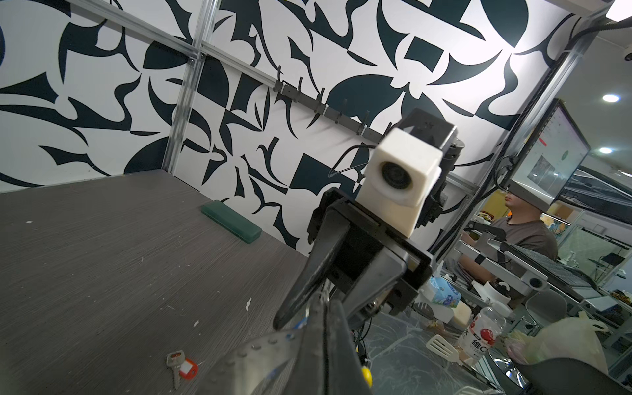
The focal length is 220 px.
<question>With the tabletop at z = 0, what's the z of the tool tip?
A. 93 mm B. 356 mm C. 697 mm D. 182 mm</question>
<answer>B. 356 mm</answer>
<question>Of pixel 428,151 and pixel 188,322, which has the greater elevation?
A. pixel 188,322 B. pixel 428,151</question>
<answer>B. pixel 428,151</answer>
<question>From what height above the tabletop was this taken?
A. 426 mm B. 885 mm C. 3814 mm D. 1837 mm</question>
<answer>A. 426 mm</answer>
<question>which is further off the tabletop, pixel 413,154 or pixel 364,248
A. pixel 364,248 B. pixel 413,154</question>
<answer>B. pixel 413,154</answer>
